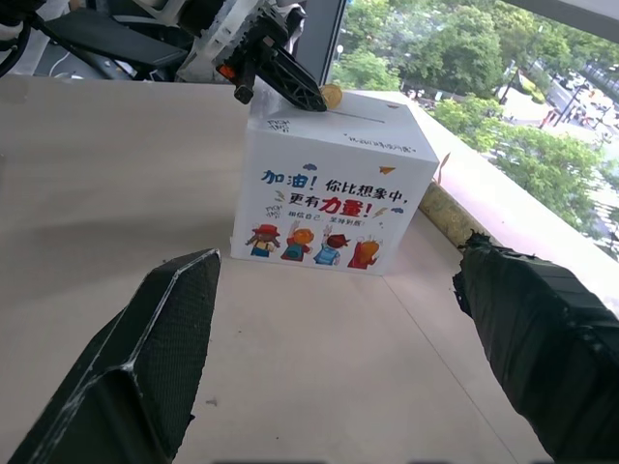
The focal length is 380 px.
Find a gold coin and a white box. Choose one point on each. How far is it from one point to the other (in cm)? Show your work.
Gold coin: pixel (332, 92), depth ≈ 36.9 cm
White box: pixel (336, 181), depth ≈ 34.4 cm
Gap in the image plane ≈ 9.0 cm
Depth gap = 36.9 - 34.4 = 2.5 cm
Total distance = √(gap in the image plane² + depth gap²) = √(9.0² + 2.5²) = 9.3 cm
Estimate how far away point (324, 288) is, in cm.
38.7
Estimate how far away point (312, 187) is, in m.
0.346
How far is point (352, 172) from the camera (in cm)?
33.9
